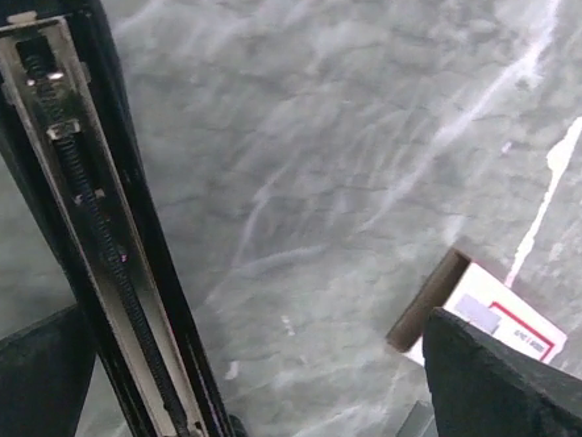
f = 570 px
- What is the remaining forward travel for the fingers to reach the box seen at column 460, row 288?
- about 2.8 centimeters
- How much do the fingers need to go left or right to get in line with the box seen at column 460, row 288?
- 6.5 centimeters to the right
